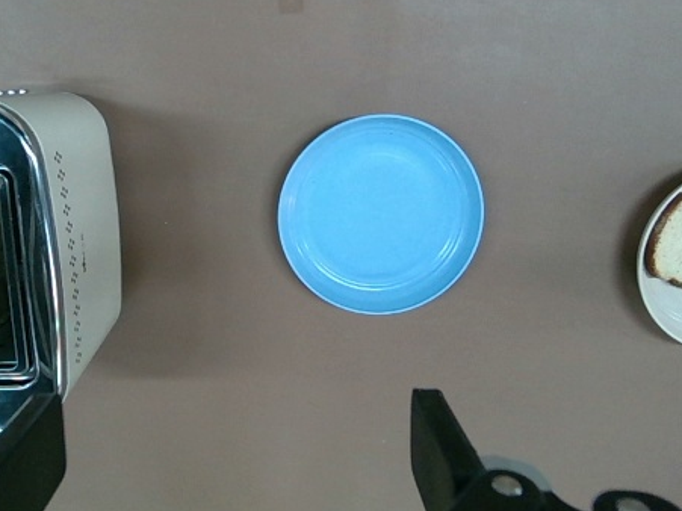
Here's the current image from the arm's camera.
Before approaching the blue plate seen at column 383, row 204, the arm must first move 4.4 inches right and 0.1 inches up.
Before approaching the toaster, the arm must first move 6.8 inches left and 1.8 inches up.
